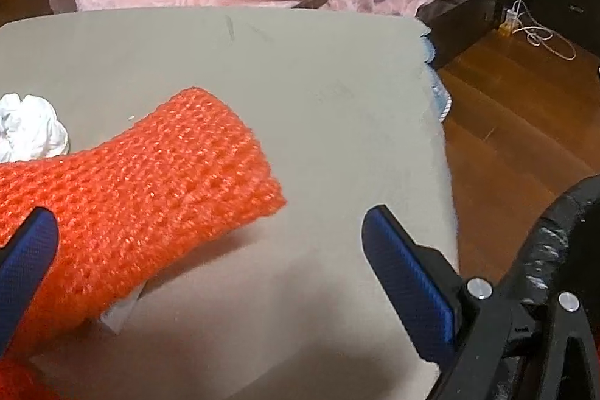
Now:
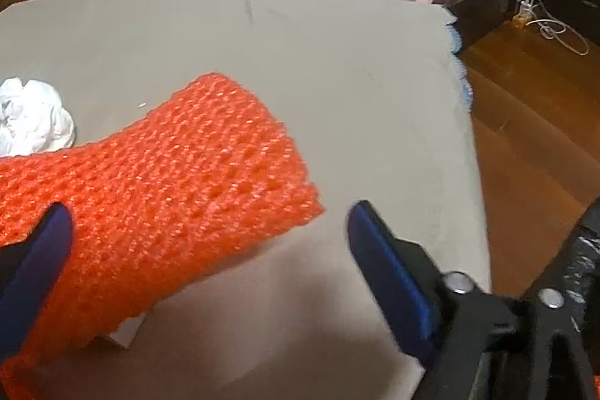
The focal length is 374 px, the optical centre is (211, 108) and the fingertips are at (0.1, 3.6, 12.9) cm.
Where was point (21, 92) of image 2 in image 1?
[19, 106]
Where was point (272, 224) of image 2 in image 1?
[241, 213]
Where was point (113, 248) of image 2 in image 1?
[104, 237]
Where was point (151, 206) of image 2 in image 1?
[137, 201]
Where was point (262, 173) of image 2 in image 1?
[231, 170]
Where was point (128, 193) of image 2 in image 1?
[117, 191]
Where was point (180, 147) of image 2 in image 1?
[163, 151]
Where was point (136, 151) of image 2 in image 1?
[124, 156]
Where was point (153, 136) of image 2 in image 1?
[140, 142]
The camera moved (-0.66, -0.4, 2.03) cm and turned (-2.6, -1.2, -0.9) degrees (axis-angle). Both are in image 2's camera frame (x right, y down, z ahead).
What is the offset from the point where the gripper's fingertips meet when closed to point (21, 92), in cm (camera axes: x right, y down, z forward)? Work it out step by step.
In image 1: (19, 106)
Lens distortion: too large to triangulate
Estimated depth: about 22.3 cm
Right of the camera: about -12.5 cm
Down from the camera: about -1.1 cm
Offset = (right, down, depth) - fingertips = (-12.5, -1.1, 22.3) - (0.1, 3.6, 12.9) = (-12.6, -4.7, 9.4) cm
Between the fingers? no
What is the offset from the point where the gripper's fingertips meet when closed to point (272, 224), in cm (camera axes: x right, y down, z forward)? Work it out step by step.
In image 1: (241, 213)
Lens distortion: too large to triangulate
Estimated depth: about 12.3 cm
Right of the camera: about 2.1 cm
Down from the camera: about 4.0 cm
Offset = (right, down, depth) - fingertips = (2.1, 4.0, 12.3) - (0.1, 3.6, 12.9) = (2.0, 0.4, -0.6) cm
Between the fingers? yes
